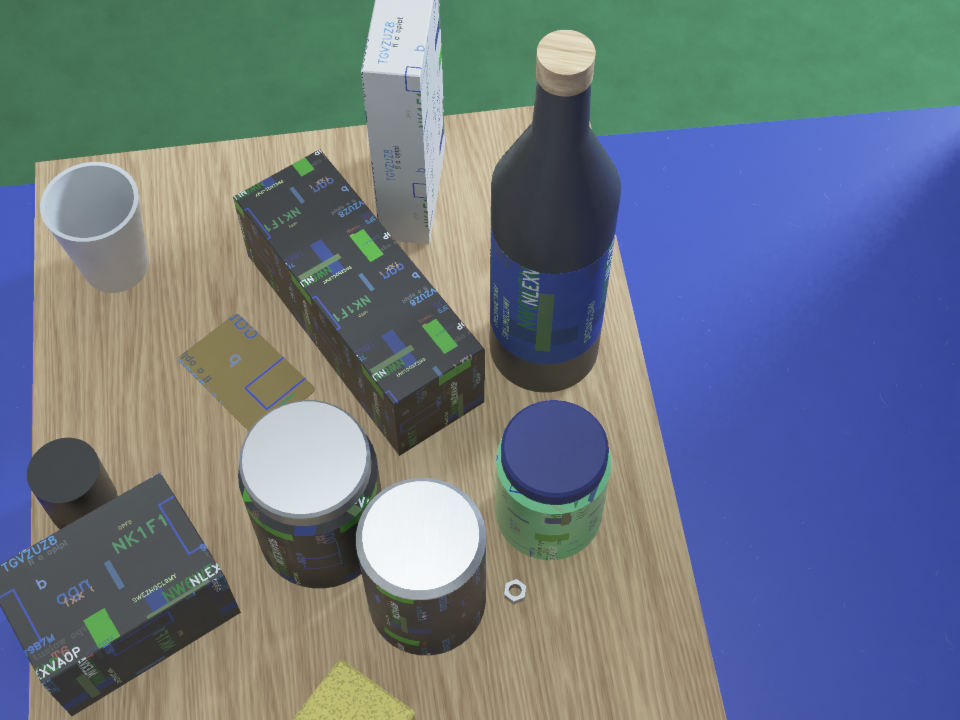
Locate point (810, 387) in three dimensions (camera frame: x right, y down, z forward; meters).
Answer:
(0.227, 0.019, 0.974)

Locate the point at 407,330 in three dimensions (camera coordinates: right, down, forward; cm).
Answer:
(-4.6, -1.9, 91.0)

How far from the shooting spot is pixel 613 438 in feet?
3.132

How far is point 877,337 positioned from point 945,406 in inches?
2.63

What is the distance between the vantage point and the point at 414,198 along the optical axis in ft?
3.223

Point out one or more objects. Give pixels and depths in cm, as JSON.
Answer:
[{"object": "box", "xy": [362, 301], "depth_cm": 92.1}, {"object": "nut", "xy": [515, 585], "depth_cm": 90.0}]

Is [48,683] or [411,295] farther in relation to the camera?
[411,295]

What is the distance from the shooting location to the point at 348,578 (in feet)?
2.934

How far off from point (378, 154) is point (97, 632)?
1.160 feet

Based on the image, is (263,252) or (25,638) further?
(263,252)

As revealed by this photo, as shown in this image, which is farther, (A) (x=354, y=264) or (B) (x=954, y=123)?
(B) (x=954, y=123)

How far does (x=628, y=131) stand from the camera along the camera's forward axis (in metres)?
1.868

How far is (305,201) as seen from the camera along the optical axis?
95.9cm

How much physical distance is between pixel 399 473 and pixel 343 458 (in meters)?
0.124

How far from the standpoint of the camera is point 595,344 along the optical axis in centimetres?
95.2

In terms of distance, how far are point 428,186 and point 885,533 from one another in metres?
0.383

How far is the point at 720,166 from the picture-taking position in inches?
41.97

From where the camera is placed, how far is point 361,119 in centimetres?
187.9
